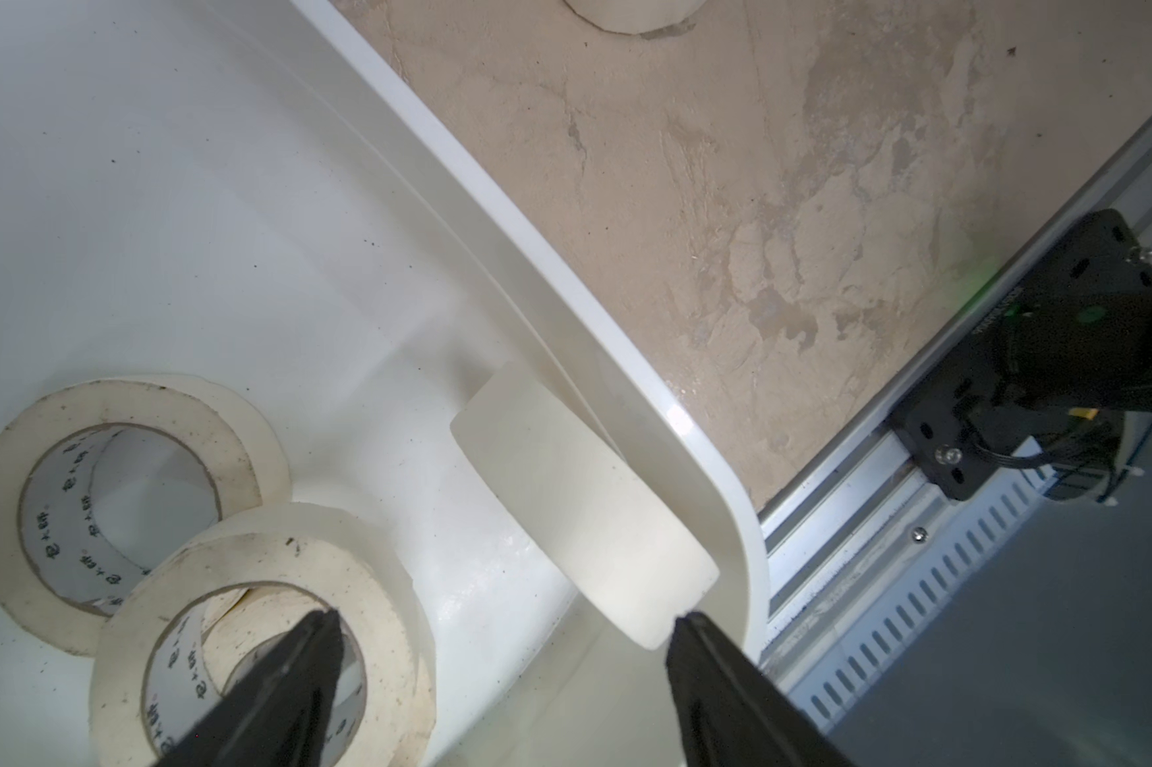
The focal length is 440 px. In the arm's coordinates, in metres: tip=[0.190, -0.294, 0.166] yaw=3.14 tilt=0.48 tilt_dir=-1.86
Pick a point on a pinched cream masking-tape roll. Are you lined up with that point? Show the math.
Pinched cream masking-tape roll: at (58, 577)
Going straight down, the gripper lands at: (474, 479)
Error right in the image: about -0.182 m
Error up in the image: about -0.028 m
Image right, in the arm's axes = (cos(yaw), sin(yaw)) = (cos(3.14), sin(3.14)) = (-1.000, 0.002)
Image up, in the arm's axes = (-sin(yaw), cos(yaw)) = (-0.002, -1.000)
Move = error right * image right + error up * image up = -0.182 * (-1.000, 0.002) + (-0.028) * (-0.002, -1.000) = (0.182, 0.028) m
New position = tip + move = (0.190, -0.294) + (0.182, 0.028) = (0.372, -0.266) m
Length of the move = sqrt(0.182^2 + 0.028^2) = 0.184 m
Lined up (within 0.02 m)? 0.184 >= 0.02, so no
